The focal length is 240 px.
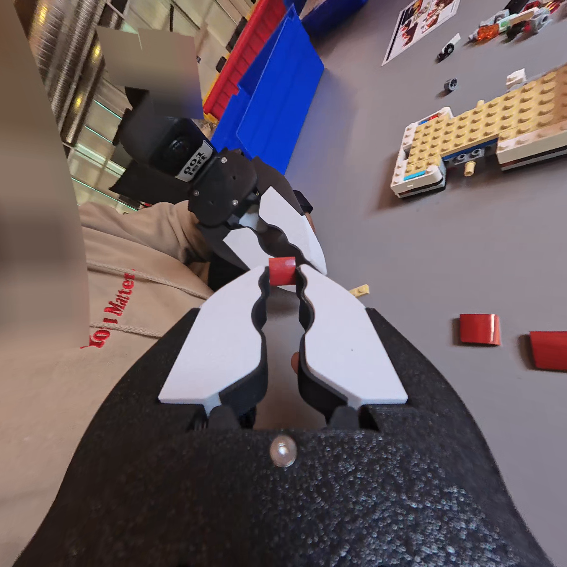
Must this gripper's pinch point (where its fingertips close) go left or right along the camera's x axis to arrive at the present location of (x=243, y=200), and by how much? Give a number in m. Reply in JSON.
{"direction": "left", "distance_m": 0.036}

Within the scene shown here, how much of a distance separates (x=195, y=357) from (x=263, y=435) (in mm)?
34

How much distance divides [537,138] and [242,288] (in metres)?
0.179

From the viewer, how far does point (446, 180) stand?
183 mm

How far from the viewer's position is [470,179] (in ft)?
0.555

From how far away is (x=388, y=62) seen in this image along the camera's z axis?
1.005ft

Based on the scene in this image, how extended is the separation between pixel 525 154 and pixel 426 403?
0.547 feet

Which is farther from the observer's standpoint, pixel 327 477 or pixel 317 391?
pixel 317 391

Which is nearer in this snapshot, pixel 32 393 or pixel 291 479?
pixel 291 479

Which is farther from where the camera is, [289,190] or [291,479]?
[289,190]

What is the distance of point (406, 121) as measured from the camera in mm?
240

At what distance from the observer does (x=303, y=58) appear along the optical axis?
424mm

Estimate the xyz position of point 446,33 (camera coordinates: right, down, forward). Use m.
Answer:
(0.168, -0.259, 0.246)

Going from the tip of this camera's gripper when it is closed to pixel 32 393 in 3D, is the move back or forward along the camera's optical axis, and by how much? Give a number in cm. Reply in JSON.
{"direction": "forward", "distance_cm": 4.1}

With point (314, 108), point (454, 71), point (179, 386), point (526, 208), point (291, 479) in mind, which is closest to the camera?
point (291, 479)

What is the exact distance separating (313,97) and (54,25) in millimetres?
5527

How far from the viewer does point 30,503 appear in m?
0.160

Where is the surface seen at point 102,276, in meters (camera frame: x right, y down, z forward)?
(-0.217, -0.008, 0.285)

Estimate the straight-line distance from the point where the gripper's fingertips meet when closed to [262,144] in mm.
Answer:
317

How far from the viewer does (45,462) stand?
0.557ft

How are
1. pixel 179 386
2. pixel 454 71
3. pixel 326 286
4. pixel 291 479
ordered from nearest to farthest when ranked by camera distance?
pixel 291 479, pixel 179 386, pixel 326 286, pixel 454 71

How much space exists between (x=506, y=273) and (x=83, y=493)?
191 mm

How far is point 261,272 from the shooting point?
11.8 cm

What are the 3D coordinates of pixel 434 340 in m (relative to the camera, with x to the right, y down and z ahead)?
(0.093, 0.035, 0.147)

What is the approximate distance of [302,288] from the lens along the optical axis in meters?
0.116

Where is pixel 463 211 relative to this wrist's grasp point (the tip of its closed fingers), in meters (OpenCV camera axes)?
(0.124, -0.041, 0.020)

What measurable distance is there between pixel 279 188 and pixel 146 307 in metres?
0.213
